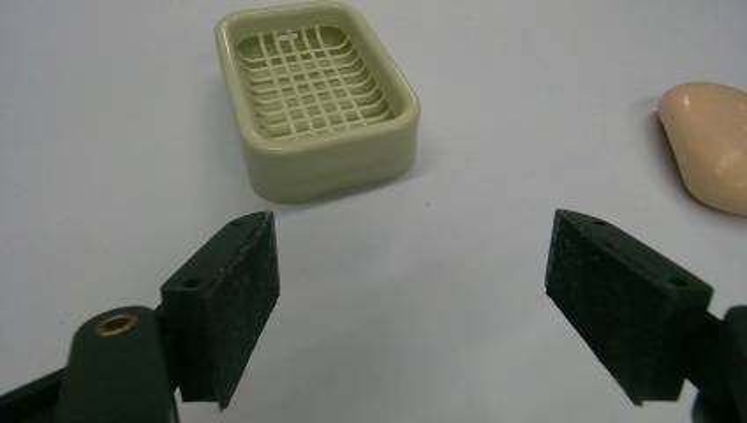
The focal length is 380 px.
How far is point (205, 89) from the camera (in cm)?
22.7
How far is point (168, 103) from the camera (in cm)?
21.8
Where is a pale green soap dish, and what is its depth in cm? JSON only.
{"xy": [325, 101], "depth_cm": 20.1}
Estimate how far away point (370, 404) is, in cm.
13.2
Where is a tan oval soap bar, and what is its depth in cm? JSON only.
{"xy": [702, 106], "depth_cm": 20.6}
